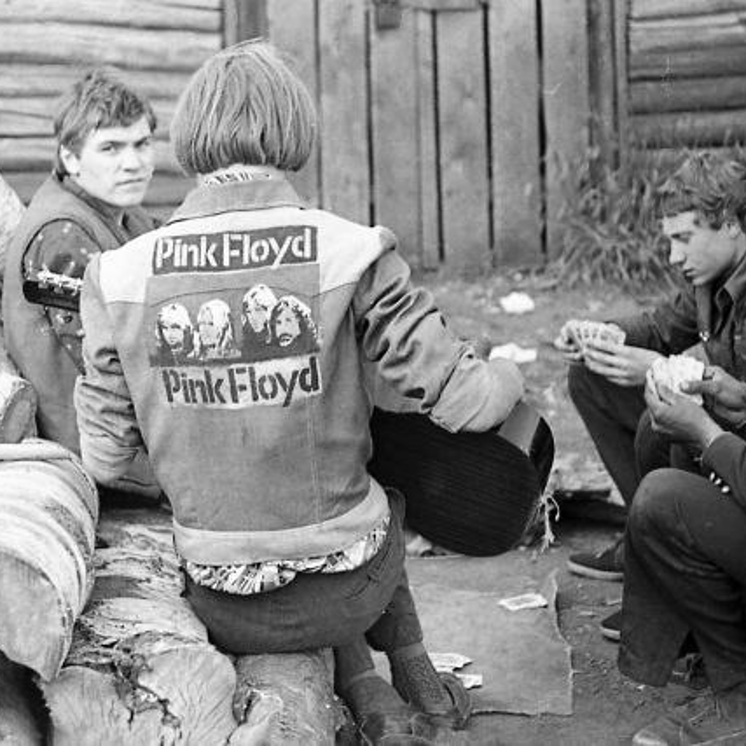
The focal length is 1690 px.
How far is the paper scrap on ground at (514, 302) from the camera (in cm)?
879.7
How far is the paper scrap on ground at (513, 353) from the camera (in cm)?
818.8
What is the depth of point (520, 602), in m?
5.895
